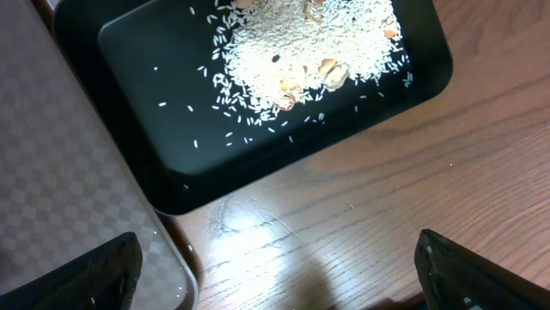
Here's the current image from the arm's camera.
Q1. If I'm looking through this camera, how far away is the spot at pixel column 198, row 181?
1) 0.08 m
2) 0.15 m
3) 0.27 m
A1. 3

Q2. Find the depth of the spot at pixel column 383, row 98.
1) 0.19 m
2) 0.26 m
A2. 2

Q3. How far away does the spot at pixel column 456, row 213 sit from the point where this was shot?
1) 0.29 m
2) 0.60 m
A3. 1

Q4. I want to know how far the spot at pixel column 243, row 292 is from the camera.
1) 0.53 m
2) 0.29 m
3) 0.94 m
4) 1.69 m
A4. 2

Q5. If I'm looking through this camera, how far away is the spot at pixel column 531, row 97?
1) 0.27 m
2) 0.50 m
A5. 1

